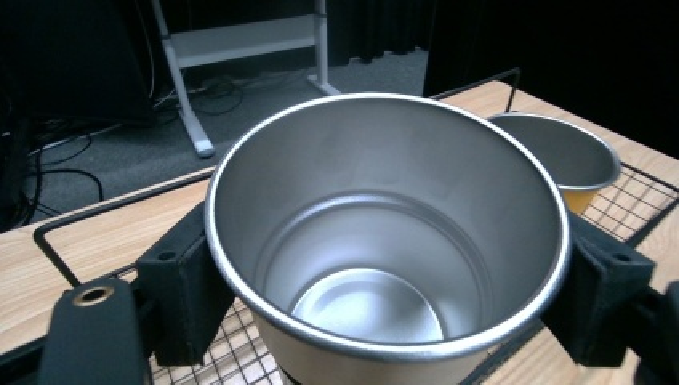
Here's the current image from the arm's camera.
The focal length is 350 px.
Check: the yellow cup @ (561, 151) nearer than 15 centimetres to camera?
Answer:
No
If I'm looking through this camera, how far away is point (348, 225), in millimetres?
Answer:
119 millimetres
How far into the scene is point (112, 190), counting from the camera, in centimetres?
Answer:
129.7 centimetres
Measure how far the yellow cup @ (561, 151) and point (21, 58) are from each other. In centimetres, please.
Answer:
176.6 centimetres
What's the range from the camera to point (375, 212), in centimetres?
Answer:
11.8 centimetres
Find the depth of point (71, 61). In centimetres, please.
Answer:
126.7 centimetres
